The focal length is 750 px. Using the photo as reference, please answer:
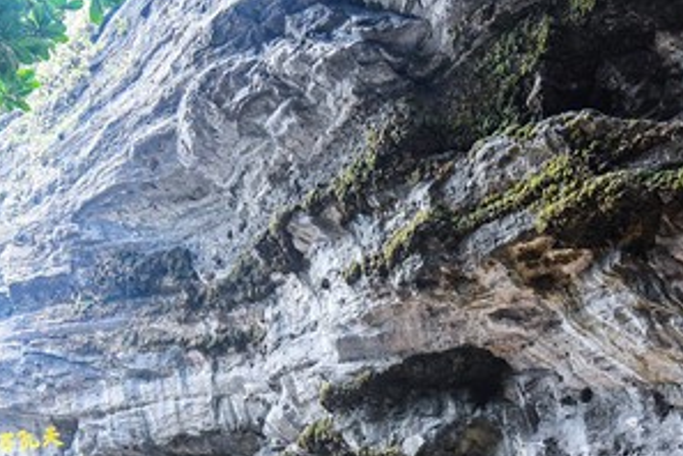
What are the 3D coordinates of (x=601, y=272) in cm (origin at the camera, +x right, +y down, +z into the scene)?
(285, 51, 806)

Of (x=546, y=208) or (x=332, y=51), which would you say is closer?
(x=546, y=208)

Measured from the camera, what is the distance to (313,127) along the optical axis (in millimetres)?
11065

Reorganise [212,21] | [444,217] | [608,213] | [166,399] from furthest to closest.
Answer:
1. [166,399]
2. [212,21]
3. [444,217]
4. [608,213]

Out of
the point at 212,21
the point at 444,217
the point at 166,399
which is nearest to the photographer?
the point at 444,217

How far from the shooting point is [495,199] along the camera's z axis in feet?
28.3

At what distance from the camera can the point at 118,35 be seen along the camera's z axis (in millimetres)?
18564

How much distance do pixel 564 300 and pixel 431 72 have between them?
338 cm

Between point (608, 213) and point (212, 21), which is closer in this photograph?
point (608, 213)

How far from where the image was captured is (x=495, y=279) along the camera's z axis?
8955 mm

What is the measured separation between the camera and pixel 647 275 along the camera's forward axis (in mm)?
7899

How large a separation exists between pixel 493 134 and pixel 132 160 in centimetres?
749

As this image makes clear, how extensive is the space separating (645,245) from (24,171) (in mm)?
16395

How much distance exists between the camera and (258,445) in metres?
14.4

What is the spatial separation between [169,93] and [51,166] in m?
5.63

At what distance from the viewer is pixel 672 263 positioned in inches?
305

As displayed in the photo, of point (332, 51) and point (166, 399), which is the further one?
point (166, 399)

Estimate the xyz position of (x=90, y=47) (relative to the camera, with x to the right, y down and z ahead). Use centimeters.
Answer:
(-618, -432, 1993)

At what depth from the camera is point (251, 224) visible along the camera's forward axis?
520 inches

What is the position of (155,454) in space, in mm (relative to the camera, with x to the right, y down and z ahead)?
(-4024, 4947, 15829)

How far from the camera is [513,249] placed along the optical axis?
8.37 meters

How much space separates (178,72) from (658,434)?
9393mm

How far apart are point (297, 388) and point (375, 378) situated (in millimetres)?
1846
